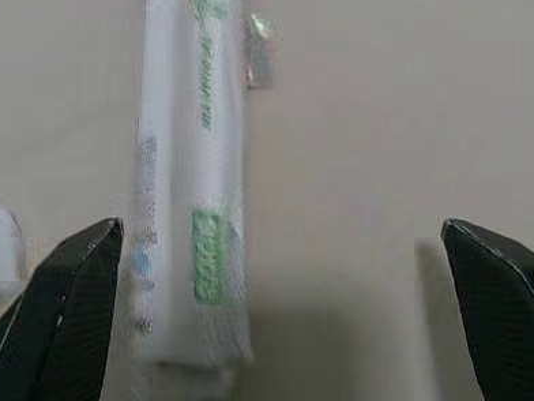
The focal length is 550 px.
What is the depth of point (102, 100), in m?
0.16
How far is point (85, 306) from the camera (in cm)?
8.3
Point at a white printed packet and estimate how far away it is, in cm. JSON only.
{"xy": [190, 343], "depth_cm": 11.8}
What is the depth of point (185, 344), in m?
0.12
